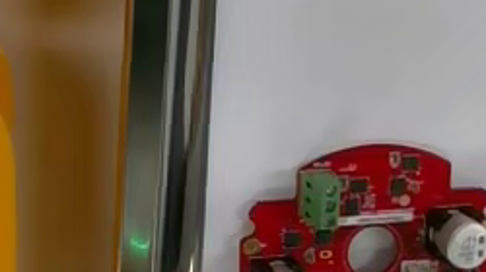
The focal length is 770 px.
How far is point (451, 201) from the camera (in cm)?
26.2
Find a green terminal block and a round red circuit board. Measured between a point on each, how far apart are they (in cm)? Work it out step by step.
Green terminal block: at (319, 199), depth: about 24.4 cm
Round red circuit board: at (366, 269), depth: about 26.2 cm
Gap across the image: about 3.2 cm
Depth gap = 26.2 - 24.4 = 1.8 cm
Straight-line distance = sqrt(gap across the image^2 + depth gap^2) = sqrt(3.2^2 + 1.8^2) = 3.7 cm
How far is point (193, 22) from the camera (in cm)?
21.7
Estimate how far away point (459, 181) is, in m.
0.264
